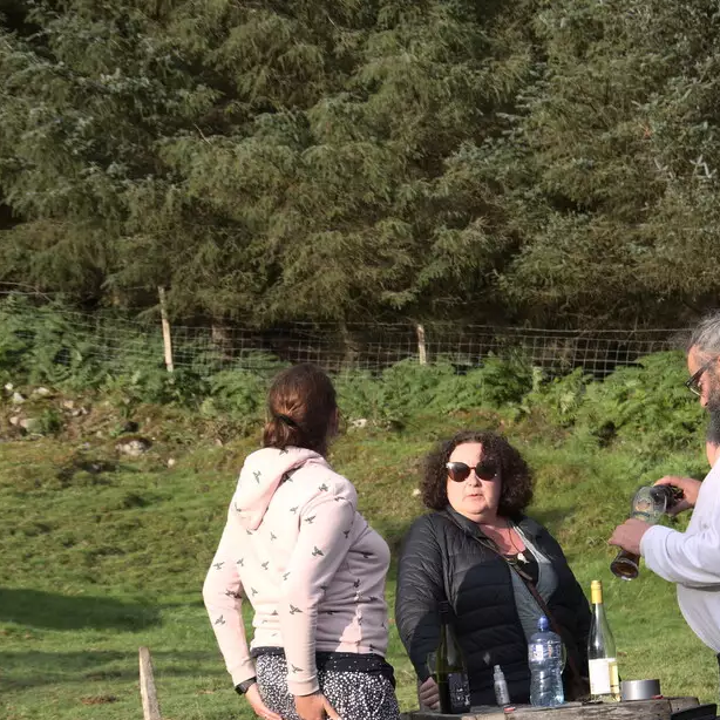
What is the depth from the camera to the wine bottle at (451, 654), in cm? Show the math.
Edges: (442, 610), (467, 712)
True size across the view ≈ 35.3 cm
Apparent size = √((467 − 442)² + (712 − 610)²) = 105 px
Focal length ≈ 1810 px
Depth = focal length × true size ÷ apparent size = 1810 × 35.3 ÷ 105 = 608.5 cm
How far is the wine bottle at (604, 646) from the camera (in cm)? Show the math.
Edges: (597, 579), (601, 697)
True size across the view ≈ 37.4 cm
Apparent size = √((601 − 597)² + (697 − 579)²) = 118 px
Depth = focal length × true size ÷ apparent size = 1810 × 37.4 ÷ 118 = 573.7 cm
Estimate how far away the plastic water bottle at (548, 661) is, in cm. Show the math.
Edges: (544, 613), (547, 708)
True size across the view ≈ 30.2 cm
Apparent size = √((547 − 544)² + (708 − 613)²) = 95 px
Depth = focal length × true size ÷ apparent size = 1810 × 30.2 ÷ 95 = 575.4 cm
